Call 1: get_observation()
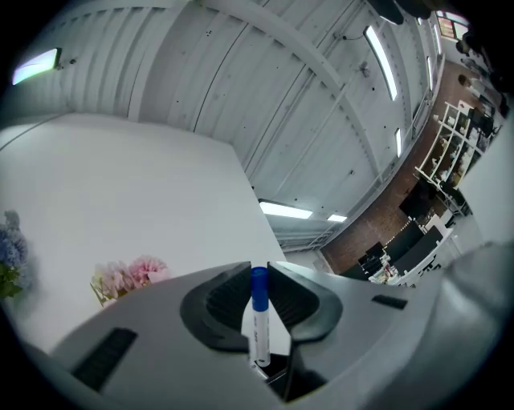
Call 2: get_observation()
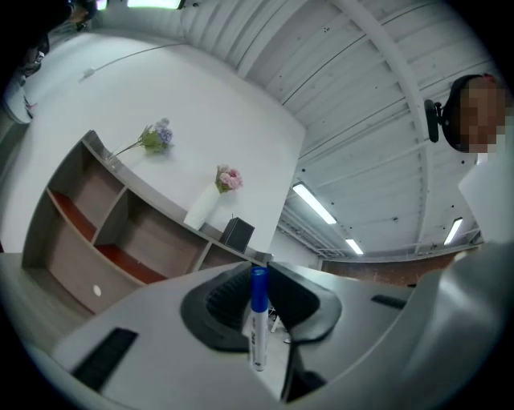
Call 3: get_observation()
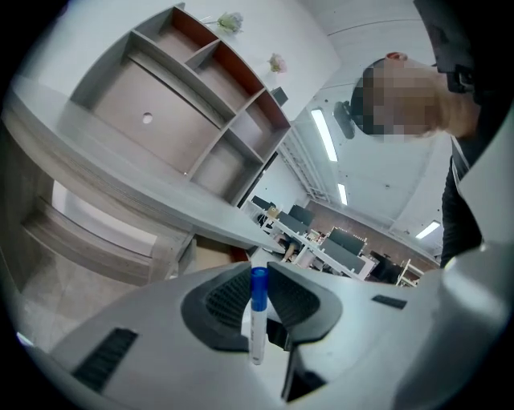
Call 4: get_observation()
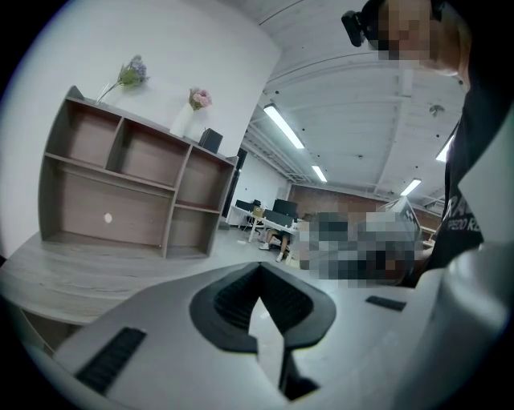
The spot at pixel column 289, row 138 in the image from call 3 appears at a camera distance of 10.4 ft.
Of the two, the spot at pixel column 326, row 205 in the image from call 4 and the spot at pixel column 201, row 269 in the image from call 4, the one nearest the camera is the spot at pixel column 201, row 269 in the image from call 4.
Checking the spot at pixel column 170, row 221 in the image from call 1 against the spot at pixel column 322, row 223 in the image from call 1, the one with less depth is the spot at pixel column 170, row 221 in the image from call 1.
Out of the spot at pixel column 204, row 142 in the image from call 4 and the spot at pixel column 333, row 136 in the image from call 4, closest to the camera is the spot at pixel column 204, row 142 in the image from call 4.
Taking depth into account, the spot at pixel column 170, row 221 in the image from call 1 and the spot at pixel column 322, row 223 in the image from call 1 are 14.1 ft apart.
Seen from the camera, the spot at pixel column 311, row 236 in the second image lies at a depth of 12.9 ft.
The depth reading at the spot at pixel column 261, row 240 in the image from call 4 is 12.0 ft.
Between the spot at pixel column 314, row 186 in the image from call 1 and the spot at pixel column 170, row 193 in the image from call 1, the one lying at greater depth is the spot at pixel column 314, row 186 in the image from call 1.
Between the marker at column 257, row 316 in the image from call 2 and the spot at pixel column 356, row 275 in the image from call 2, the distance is 18.6 ft.
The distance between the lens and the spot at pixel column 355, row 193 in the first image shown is 10.3 ft.
